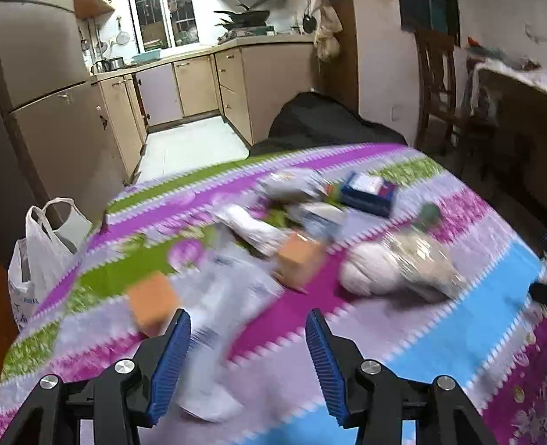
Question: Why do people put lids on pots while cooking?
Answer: To keep heat and steam in.

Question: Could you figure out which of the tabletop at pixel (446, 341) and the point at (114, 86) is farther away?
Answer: the point at (114, 86)

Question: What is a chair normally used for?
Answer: It is used for sitting on.

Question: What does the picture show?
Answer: A table with a striped cloth and assorted blurry items on it, in a kitchen, with dark gripper fingers at the bottom edge.

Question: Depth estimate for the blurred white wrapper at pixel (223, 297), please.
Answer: ~0.176 metres

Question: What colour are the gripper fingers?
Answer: The gripper fingers are black.

